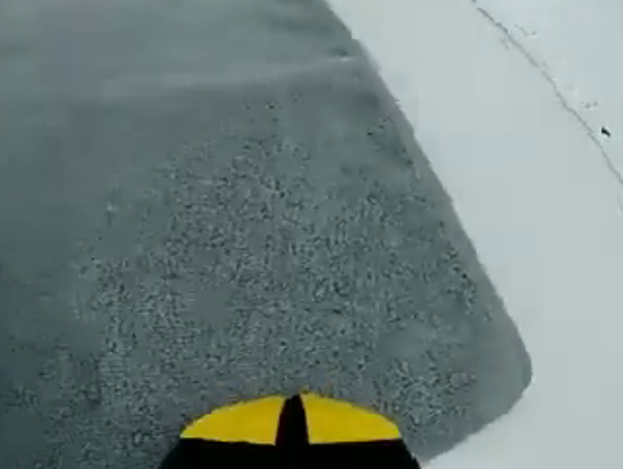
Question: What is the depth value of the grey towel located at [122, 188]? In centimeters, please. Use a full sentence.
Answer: In this image, the depth of the grey towel located at [122, 188] is roughly 14.3 cm.

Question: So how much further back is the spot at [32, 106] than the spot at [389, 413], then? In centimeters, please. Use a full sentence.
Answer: The depth offset of the spot at [32, 106] relative to the spot at [389, 413] is 2.4 cm.

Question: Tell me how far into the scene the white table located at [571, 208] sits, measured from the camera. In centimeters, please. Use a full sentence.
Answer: The camera sees the white table located at [571, 208] at a depth of 19.8 cm.

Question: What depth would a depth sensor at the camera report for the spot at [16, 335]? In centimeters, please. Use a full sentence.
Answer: The depth of the spot at [16, 335] is 10.8 cm.

